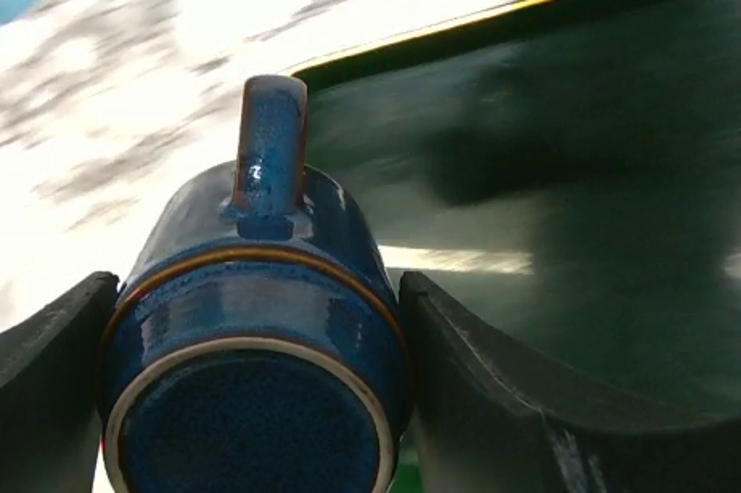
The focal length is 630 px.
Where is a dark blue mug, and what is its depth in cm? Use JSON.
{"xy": [249, 391], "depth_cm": 10.2}
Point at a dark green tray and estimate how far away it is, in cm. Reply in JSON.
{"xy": [603, 214], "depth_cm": 20.8}
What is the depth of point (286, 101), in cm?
13.2
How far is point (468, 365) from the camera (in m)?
0.089
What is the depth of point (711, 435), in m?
0.042
